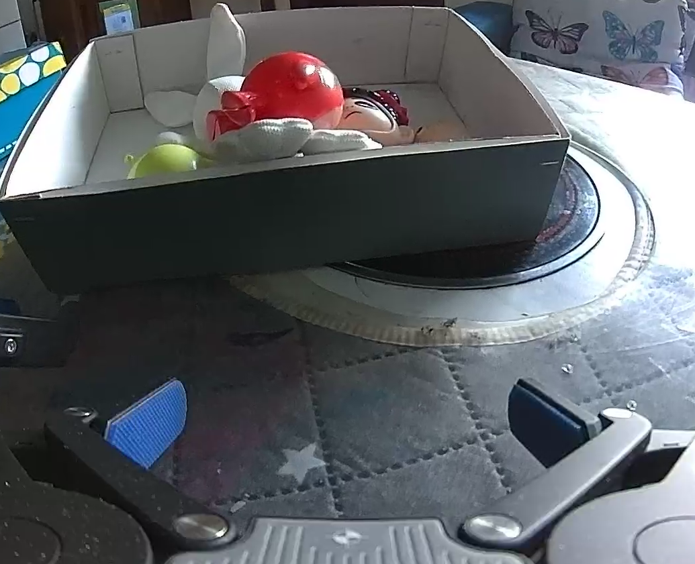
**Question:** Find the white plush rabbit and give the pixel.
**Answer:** (227, 45)

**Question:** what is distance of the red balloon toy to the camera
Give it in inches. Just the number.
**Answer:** 7.7

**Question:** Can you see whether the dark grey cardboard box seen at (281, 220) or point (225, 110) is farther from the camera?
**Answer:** dark grey cardboard box seen at (281, 220)

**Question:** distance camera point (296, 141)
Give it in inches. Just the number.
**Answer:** 7.6

